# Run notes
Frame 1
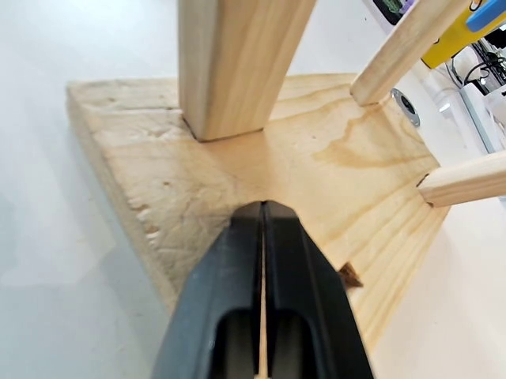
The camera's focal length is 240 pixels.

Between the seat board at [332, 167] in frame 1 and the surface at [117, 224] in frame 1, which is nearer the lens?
The surface at [117, 224] in frame 1

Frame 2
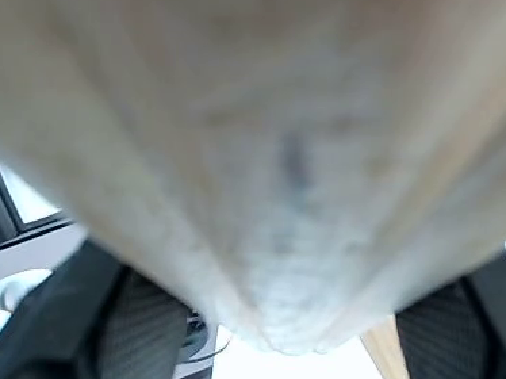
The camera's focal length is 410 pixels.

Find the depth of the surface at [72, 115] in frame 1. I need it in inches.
Approximately 3.7 inches

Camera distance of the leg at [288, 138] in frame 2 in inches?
Approximately 1.8 inches

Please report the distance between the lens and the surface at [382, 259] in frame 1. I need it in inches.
Approximately 5.3 inches

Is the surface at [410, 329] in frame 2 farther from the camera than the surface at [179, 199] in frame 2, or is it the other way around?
The surface at [410, 329] in frame 2

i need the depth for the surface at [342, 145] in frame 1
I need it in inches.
Approximately 6.1 inches

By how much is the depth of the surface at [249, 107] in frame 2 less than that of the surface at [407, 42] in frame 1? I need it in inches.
4.8 inches

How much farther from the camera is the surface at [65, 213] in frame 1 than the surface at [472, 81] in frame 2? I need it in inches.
2.1 inches

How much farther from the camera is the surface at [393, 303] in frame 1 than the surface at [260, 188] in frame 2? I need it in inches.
3.0 inches

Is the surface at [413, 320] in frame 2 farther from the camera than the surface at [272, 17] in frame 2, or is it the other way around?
The surface at [413, 320] in frame 2

